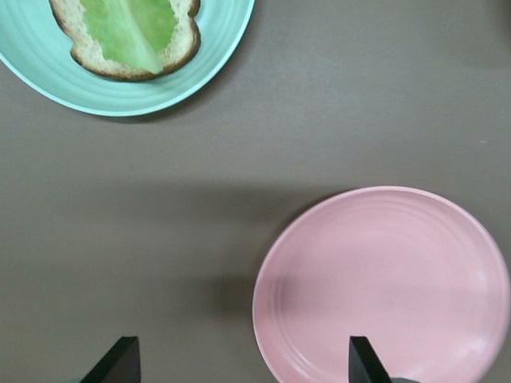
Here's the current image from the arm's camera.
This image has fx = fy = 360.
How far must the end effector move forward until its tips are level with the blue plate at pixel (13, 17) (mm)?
101 mm
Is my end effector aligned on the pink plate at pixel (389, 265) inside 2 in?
no
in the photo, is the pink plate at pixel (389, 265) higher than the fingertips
yes
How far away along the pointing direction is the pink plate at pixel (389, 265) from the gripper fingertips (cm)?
12.6 cm
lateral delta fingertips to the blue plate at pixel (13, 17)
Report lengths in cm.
16.9 cm left
